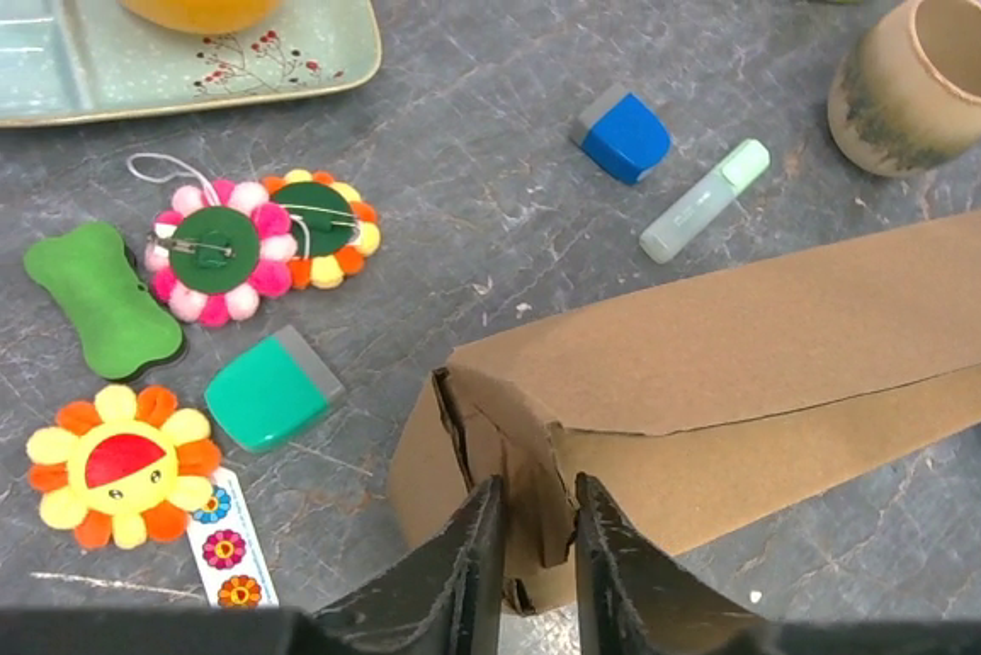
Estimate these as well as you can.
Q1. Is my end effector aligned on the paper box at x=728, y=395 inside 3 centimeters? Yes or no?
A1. No

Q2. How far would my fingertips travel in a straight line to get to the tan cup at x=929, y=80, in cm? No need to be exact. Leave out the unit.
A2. 39

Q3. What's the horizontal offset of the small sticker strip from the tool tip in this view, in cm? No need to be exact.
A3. left 14

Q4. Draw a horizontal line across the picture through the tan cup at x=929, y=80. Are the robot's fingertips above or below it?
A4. Below

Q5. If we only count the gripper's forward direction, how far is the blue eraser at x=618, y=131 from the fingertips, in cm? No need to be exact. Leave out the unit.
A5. 30

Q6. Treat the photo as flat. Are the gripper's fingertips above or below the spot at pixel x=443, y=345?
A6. Below

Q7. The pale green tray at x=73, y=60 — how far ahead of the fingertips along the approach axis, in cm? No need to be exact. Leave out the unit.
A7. 26

